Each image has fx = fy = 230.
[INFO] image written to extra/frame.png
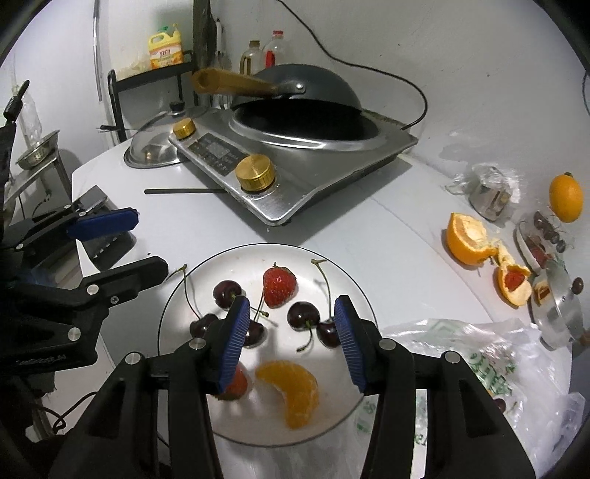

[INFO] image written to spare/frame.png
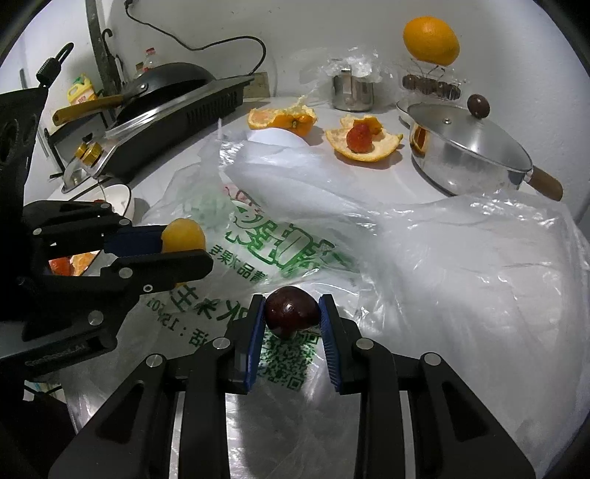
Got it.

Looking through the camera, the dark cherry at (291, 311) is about 10.5 cm away.
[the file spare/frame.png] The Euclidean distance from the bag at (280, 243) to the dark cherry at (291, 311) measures 8.0 cm.
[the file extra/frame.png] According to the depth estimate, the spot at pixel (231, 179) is 25.2 cm from the camera.
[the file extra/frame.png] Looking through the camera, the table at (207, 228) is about 28.5 cm away.
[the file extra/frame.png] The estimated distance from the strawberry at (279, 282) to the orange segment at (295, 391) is 9.4 cm.
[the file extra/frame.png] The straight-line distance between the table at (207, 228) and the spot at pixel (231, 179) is 7.7 cm.
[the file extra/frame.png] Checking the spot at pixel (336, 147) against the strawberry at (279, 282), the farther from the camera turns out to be the spot at pixel (336, 147).
